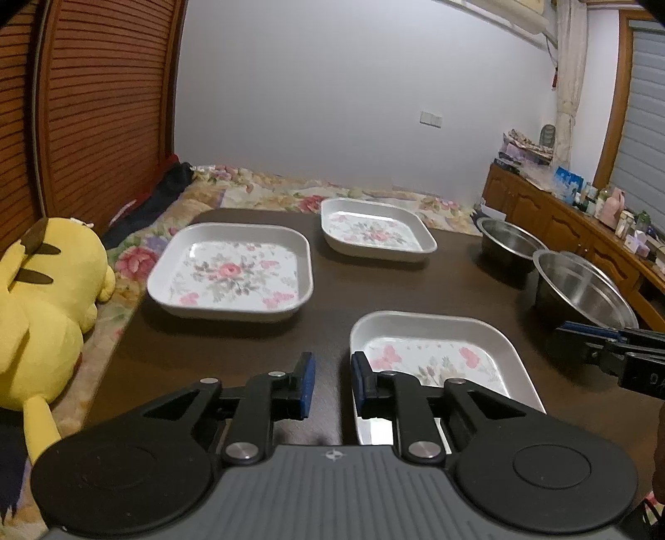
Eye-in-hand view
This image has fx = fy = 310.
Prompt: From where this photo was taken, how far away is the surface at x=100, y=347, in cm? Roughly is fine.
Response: About 46 centimeters.

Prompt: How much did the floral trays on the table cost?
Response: The photo can't tell us what the trays cost.

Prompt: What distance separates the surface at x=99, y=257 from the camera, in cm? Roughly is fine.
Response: 48 centimeters or so.

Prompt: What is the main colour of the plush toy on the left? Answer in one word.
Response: Yellow

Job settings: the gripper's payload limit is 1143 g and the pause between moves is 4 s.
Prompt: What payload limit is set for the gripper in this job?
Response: The gripper's payload limit is 1143 g.

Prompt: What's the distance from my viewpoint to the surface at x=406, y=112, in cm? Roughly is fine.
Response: The surface at x=406, y=112 sits about 190 centimeters away.

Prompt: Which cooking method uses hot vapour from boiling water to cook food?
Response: Steaming

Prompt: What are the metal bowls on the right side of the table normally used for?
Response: They are normally used for holding or mixing food.

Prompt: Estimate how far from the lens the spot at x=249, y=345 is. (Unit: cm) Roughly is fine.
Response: I'd say 23 centimeters.

